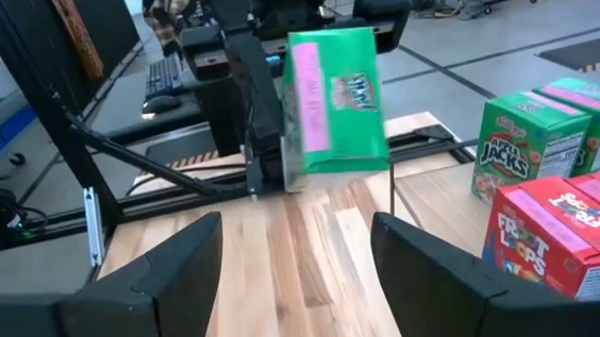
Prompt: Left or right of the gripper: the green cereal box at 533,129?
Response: Right

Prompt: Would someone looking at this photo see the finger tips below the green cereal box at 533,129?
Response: Yes

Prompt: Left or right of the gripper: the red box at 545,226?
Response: Right

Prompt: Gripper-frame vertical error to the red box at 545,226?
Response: 50 mm down

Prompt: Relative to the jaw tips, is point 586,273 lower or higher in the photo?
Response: Lower

